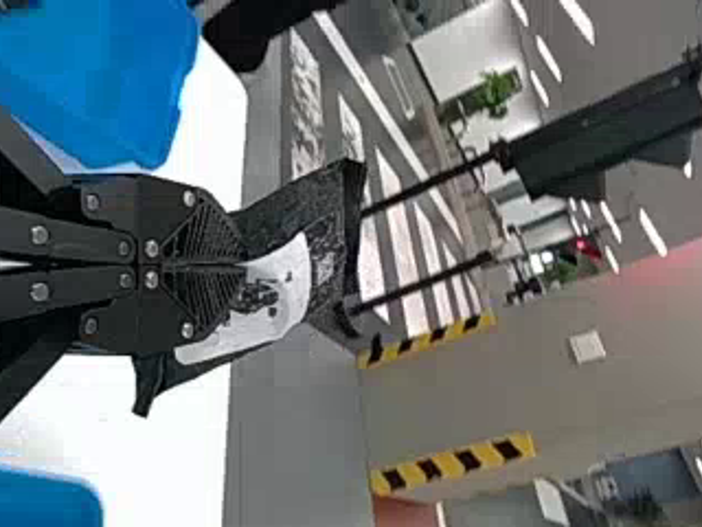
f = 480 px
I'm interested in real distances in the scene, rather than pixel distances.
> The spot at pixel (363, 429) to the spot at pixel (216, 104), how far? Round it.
1.9 m
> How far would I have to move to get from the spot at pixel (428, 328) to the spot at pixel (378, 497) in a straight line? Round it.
2.0 m
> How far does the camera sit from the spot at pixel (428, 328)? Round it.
4.1 m
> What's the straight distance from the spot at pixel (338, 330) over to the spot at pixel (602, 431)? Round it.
1.4 m
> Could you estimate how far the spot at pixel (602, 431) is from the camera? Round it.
1.8 m
